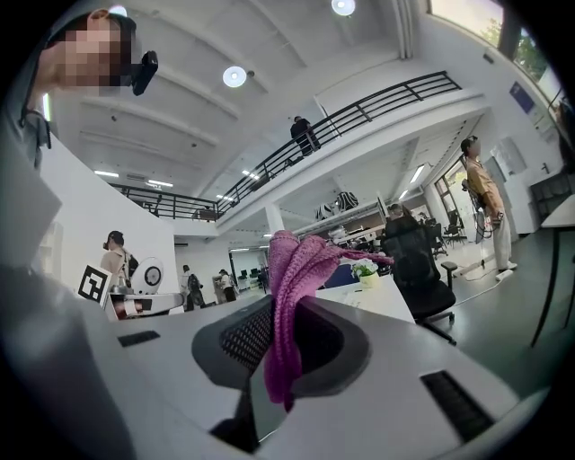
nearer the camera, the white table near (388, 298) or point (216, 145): the white table near (388, 298)
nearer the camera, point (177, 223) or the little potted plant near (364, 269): the little potted plant near (364, 269)
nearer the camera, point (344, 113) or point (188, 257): point (344, 113)
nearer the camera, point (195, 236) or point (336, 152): point (336, 152)
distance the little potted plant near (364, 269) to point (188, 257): 5.22 meters
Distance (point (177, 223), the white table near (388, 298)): 4.68 meters
